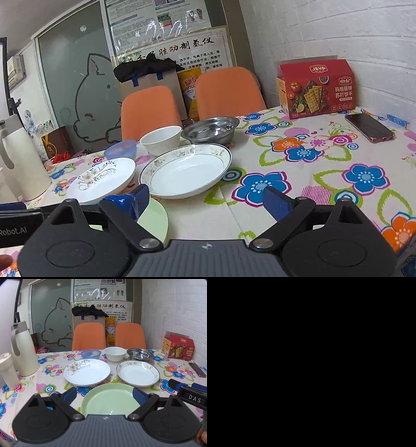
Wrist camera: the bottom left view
Measured from the camera, the farther of the gold-rimmed white plate located at column 137, row 373 and the steel bowl located at column 140, row 354 is the steel bowl.
The white flower-patterned plate located at column 86, row 372 has a depth from the camera of 0.393 meters.
The distance from the white flower-patterned plate located at column 86, row 372 to the spot at column 80, row 399 is 0.146 meters.
Looking through the camera, the green plate located at column 111, row 400 is about 0.266 meters away.
From where the picture was taken, the red cracker box located at column 179, row 346 is about 0.482 meters away.
